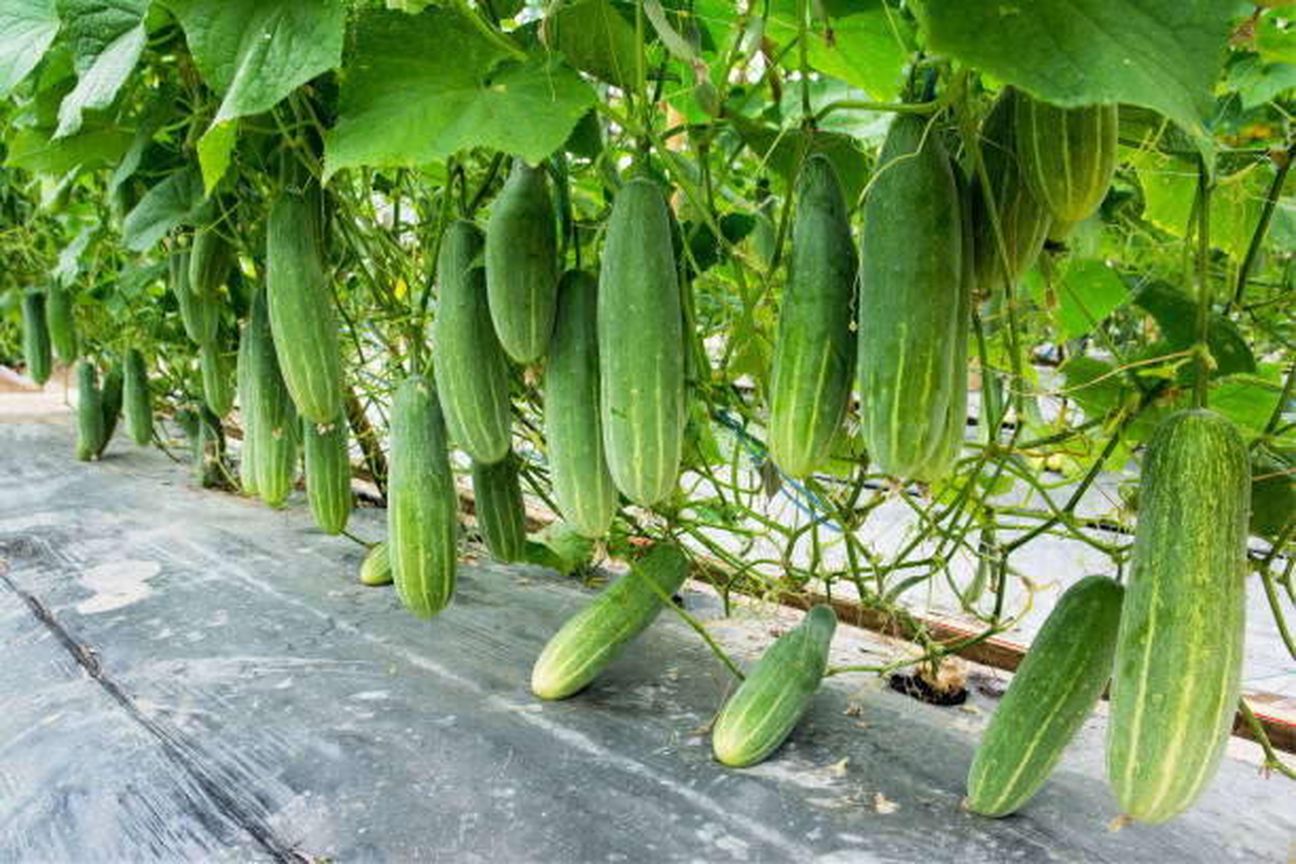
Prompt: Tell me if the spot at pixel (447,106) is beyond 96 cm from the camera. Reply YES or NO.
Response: NO

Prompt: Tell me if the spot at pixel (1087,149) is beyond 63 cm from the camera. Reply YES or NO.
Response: NO

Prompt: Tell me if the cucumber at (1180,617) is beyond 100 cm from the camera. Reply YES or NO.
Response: NO

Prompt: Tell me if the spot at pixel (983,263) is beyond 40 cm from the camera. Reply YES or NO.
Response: YES

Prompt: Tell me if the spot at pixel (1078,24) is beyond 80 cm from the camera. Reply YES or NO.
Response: NO

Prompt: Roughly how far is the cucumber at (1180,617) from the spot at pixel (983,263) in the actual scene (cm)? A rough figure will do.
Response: 22 cm

